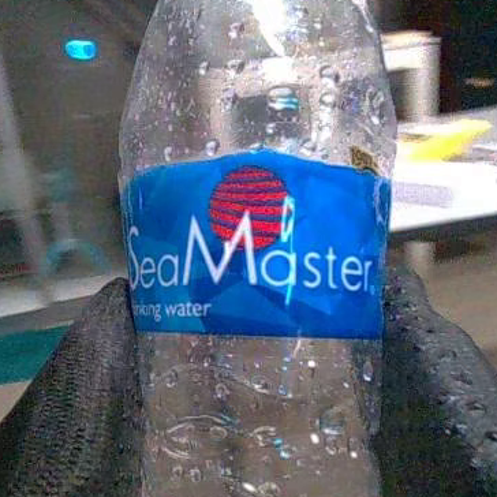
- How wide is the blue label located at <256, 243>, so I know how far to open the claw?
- Approximately 2.5 centimeters
